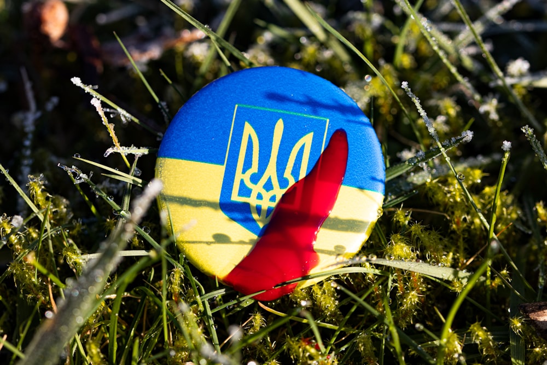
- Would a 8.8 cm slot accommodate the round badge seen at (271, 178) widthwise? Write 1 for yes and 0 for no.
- 1
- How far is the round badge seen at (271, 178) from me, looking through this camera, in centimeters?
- 12.1 cm
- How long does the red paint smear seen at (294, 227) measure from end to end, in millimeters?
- 34 mm
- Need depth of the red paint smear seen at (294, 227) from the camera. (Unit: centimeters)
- 11.9 cm
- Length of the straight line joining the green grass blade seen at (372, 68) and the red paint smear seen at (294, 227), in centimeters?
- 3.3 cm
